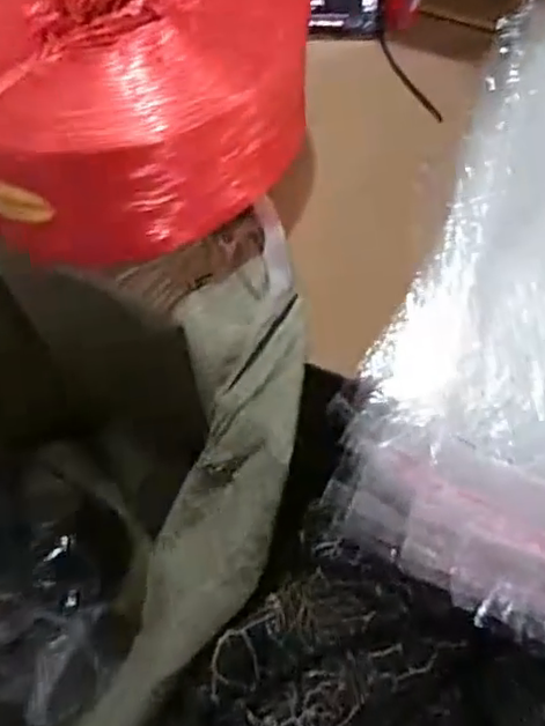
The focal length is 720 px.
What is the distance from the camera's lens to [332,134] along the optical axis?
1.988 feet

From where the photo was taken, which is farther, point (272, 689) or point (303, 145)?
point (303, 145)

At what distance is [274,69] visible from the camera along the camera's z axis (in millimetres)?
491

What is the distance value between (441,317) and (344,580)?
0.195 metres

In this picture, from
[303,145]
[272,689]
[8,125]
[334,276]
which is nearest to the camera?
[8,125]

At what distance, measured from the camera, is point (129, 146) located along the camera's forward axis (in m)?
0.475

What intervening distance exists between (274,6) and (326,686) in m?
0.456

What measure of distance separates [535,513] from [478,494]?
3.6cm

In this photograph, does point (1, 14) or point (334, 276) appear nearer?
point (1, 14)

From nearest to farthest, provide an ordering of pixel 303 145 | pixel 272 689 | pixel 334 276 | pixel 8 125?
pixel 8 125, pixel 272 689, pixel 303 145, pixel 334 276

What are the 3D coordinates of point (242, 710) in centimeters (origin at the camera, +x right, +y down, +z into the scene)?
(-1.8, 22.1, 50.8)

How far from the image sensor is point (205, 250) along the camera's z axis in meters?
0.530

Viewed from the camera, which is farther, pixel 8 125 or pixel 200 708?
pixel 200 708

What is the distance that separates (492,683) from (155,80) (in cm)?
46.5

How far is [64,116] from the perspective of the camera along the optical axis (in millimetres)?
462

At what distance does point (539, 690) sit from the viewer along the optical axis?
1.641 ft

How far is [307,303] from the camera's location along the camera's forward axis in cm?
63.8

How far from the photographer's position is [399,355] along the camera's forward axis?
48.0 cm

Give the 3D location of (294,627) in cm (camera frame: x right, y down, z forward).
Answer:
(1.6, 17.3, 51.5)

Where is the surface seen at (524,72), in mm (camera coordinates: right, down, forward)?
(206, -239, 552)

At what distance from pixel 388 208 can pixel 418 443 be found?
239mm

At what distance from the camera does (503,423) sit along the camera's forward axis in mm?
447
